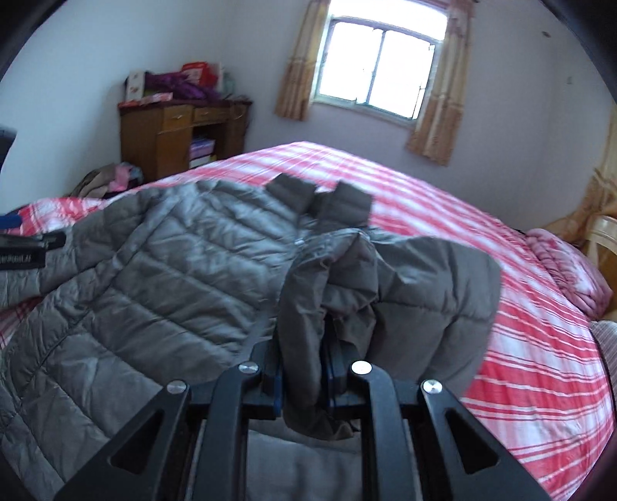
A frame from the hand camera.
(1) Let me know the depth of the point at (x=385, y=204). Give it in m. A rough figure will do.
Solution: 0.60 m.
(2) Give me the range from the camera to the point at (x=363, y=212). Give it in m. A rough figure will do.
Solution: 0.41 m.
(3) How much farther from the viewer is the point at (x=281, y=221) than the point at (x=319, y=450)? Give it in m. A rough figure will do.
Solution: 0.24 m.
